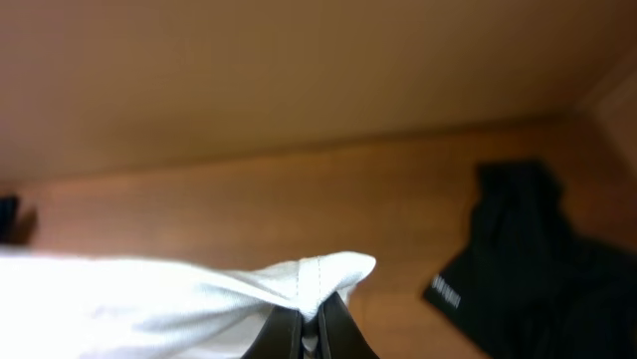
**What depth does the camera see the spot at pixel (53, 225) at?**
0.627 m or so.

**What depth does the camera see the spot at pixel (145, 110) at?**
0.522 m or so.

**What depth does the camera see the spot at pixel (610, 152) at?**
0.567 m or so.

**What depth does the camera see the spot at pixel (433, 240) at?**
0.522 m or so.

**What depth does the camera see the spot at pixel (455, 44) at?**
0.451 m or so.

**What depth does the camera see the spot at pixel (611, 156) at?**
0.562 m or so.

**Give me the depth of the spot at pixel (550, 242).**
0.456 m.

